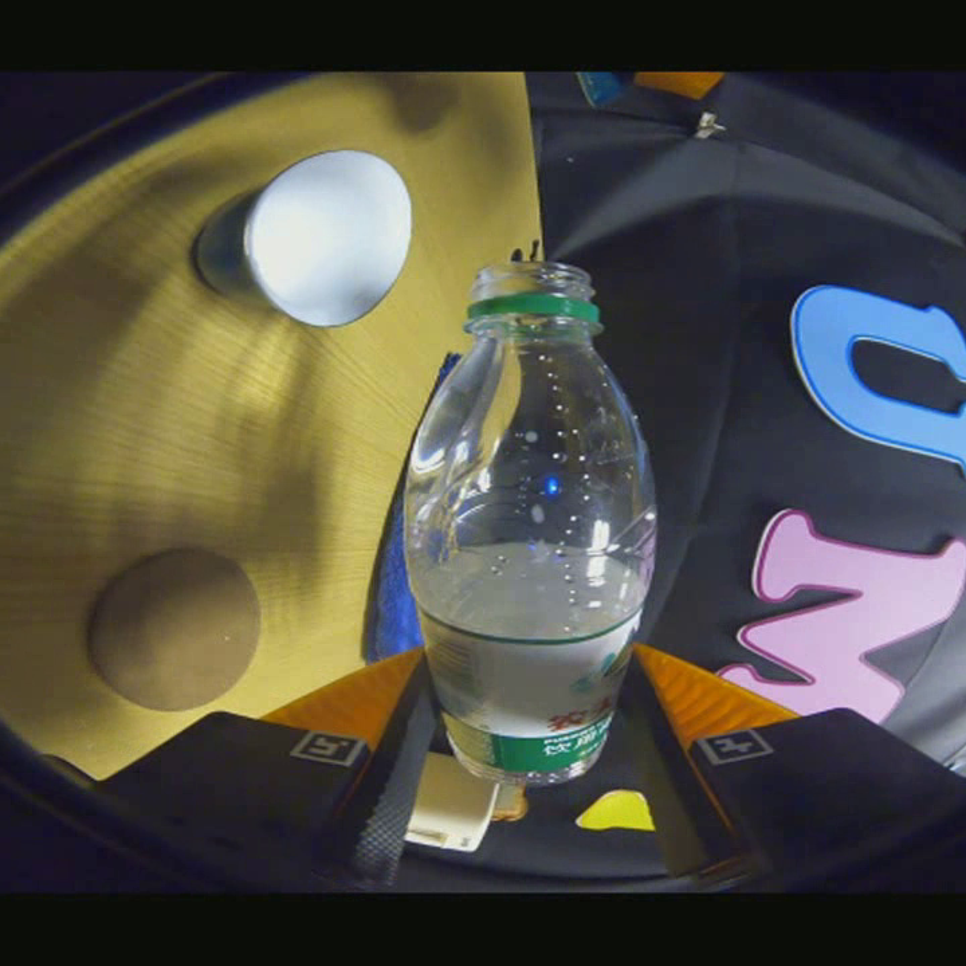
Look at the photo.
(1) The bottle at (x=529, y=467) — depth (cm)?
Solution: 8.8 centimetres.
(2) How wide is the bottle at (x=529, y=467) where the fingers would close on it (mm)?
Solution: roughly 62 millimetres
